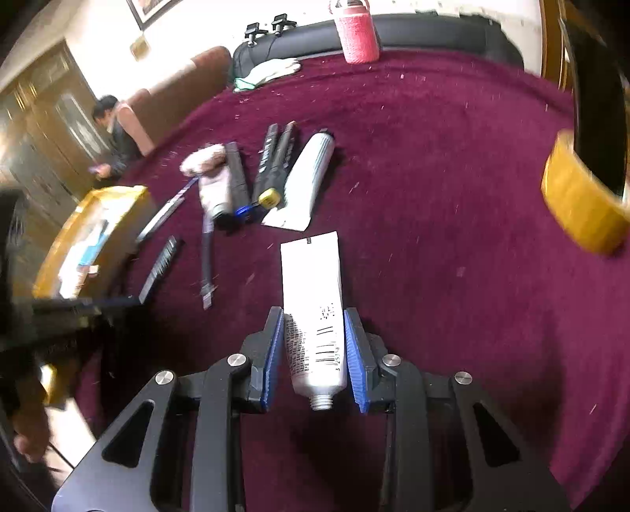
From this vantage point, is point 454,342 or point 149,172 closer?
point 454,342

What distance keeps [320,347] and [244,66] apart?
1760 mm

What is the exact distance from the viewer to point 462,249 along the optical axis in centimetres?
13.3

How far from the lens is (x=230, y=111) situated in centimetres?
39.2

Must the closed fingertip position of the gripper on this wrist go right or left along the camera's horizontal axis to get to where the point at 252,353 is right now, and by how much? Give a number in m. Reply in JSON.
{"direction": "left", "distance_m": 0.024}

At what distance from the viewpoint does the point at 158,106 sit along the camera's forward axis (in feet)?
3.204

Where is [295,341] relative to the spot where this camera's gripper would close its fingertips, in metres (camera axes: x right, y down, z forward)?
(-0.009, 0.004, -0.017)

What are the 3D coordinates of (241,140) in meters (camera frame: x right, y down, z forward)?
(-0.094, -0.155, 0.290)

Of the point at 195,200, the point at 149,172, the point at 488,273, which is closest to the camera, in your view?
the point at 488,273

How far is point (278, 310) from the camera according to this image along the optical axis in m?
0.114

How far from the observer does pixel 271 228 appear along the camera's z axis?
18.3 centimetres

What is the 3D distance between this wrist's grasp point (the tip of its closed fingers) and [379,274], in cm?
4.8

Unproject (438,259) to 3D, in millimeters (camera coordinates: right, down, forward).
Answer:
(77, 2, 134)

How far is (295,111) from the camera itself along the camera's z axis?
30.1 centimetres

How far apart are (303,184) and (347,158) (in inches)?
2.29

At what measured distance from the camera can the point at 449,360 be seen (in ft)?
0.335

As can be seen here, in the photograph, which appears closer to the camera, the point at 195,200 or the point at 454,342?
the point at 454,342

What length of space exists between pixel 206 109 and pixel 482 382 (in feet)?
2.054

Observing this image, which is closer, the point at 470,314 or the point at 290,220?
the point at 470,314

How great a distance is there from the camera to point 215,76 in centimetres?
125.2

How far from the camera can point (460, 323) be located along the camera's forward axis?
0.111 m

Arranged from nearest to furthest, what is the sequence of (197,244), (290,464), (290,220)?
(290,464)
(290,220)
(197,244)

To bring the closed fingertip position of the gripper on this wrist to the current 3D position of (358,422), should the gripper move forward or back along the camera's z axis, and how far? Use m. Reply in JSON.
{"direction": "back", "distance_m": 0.030}

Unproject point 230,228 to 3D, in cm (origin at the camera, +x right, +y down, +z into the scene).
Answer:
(-6.9, -2.3, 19.5)

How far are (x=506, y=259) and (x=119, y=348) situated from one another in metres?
0.316

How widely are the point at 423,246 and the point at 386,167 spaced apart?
0.279 ft

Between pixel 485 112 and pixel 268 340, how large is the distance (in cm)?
34.4
